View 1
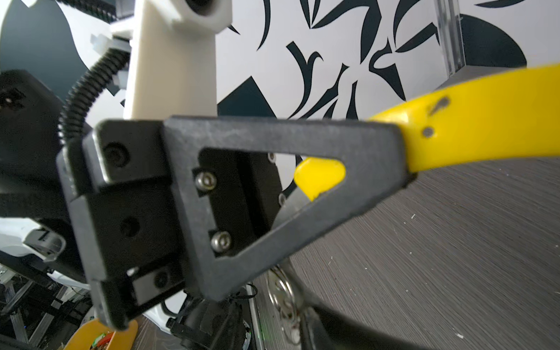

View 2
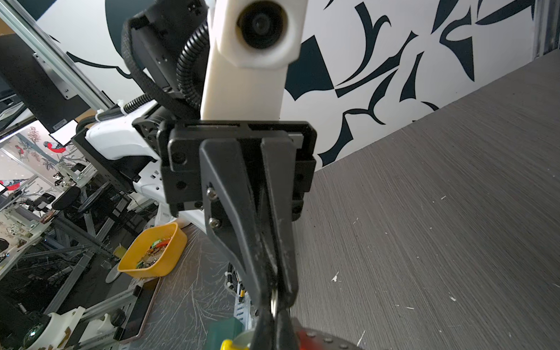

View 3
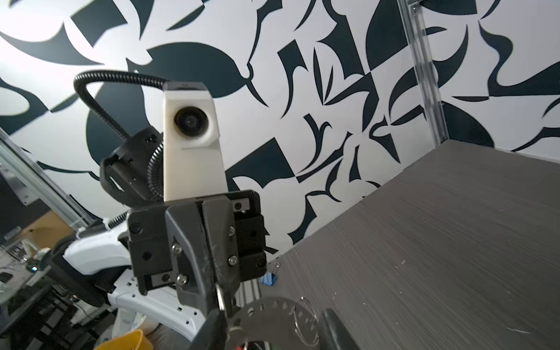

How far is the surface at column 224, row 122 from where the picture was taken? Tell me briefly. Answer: Roughly 64.1 centimeters.
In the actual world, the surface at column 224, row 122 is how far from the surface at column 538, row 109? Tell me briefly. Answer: Best guess: 71.5 centimeters.
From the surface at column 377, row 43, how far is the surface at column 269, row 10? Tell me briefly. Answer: Estimated: 31.3 centimeters.
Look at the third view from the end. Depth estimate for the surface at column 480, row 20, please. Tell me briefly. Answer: Looks like 56.6 centimeters.
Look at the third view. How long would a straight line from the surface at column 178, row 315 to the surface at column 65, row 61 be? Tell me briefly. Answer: About 57.2 centimeters.
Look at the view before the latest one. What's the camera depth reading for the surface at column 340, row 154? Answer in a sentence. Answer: It's 76.2 centimeters away.
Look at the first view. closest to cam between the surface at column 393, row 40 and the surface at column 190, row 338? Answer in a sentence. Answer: The surface at column 190, row 338 sits closer.
